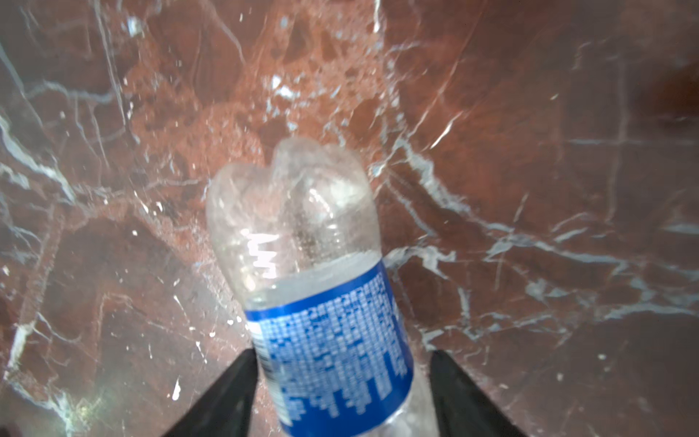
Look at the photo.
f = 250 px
(1) How far back from the lens is the surface at (180, 308), in millimetres? Answer in a sentence.
Solution: It's roughly 152 mm from the lens.
(2) How far back from the lens is the surface at (198, 374), in millimetres? Answer in a sentence.
Solution: It's roughly 150 mm from the lens.
(3) How far back from the lens is the surface at (71, 110), in millimetres? Answer in a sentence.
Solution: It's roughly 169 mm from the lens.
(4) How far back from the lens is the surface at (105, 29), in millimetres? Answer in a sentence.
Solution: It's roughly 162 mm from the lens.
